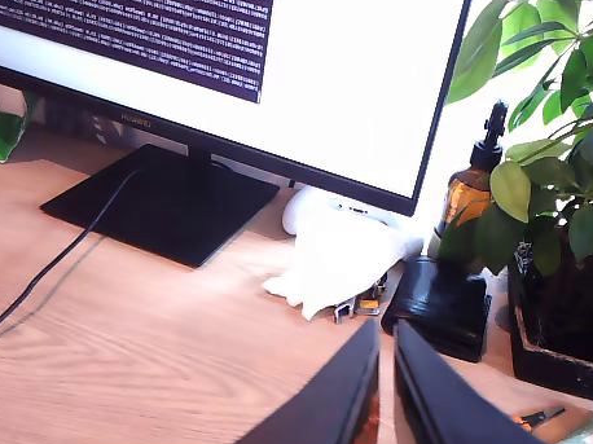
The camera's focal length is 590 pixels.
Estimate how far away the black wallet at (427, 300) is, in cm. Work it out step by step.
True size ~ 8.7 cm
Edges: (396, 289), (485, 322)
Size in pixels = sqrt((485 - 396)**2 + (322 - 289)**2) = 95 px
Depth = focal length * true size / size in pixels = 590 * 8.7 / 95 = 54.0 cm
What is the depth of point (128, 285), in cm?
53.7
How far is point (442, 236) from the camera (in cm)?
61.0
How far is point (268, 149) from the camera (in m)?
0.528
